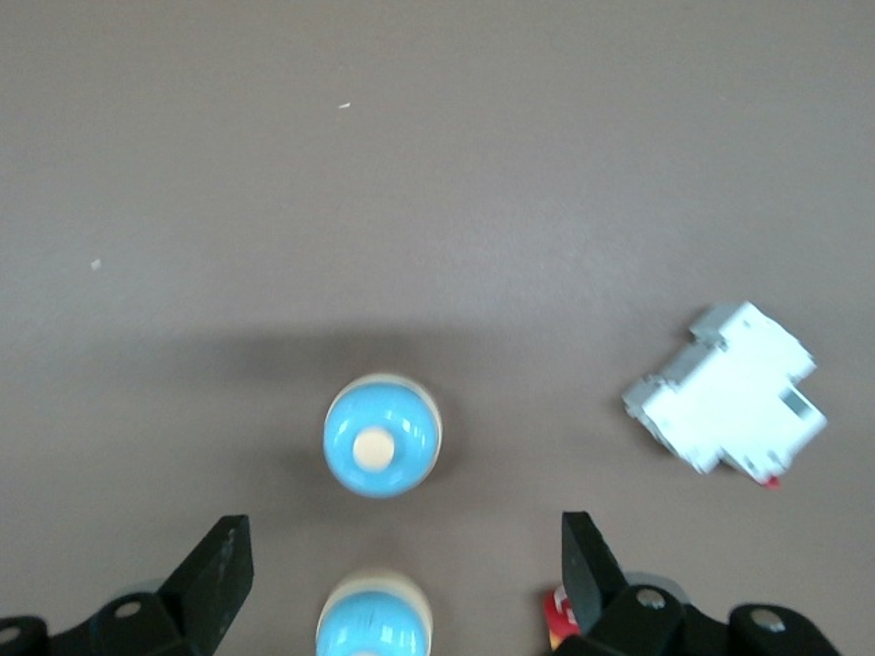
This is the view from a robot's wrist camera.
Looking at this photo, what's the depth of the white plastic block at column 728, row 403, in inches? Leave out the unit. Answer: 9.6
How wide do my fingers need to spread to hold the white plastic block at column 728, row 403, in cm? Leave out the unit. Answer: 7.6
